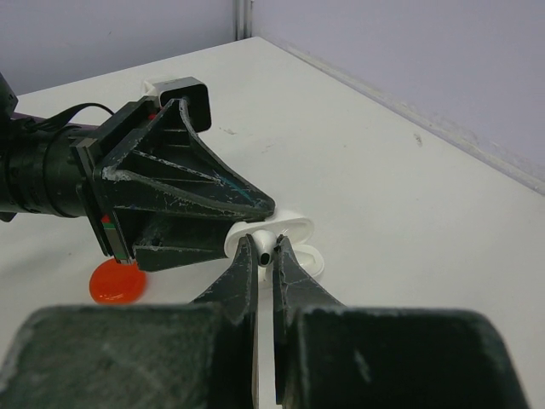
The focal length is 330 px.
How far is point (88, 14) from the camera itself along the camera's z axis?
558mm

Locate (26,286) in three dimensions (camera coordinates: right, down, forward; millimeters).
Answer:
(-229, 76, 306)

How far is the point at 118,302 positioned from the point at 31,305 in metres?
0.08

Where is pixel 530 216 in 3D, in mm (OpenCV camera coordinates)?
(330, 13, 420)

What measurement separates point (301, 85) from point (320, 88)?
34 mm

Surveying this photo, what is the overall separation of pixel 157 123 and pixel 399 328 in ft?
0.64

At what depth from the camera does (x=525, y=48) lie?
394 mm

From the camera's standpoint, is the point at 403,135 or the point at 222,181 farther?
the point at 403,135

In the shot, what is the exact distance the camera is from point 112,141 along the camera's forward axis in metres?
0.18

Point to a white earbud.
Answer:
(267, 255)

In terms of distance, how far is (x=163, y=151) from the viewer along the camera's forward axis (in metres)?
0.20

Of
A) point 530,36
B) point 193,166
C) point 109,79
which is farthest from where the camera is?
point 109,79

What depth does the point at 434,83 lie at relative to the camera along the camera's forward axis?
49.6 centimetres

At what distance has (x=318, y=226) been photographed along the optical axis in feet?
1.26

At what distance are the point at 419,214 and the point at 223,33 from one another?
595mm

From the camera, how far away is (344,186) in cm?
43.2

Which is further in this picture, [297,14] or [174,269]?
[297,14]

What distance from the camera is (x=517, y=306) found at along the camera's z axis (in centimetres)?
33.1
